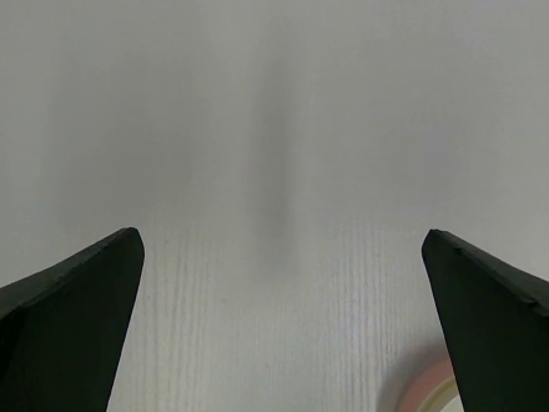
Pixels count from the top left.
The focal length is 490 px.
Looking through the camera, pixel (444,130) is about 0.345 metres away.
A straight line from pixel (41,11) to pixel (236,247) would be 0.222 metres long.
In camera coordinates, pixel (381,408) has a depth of 0.337 metres.
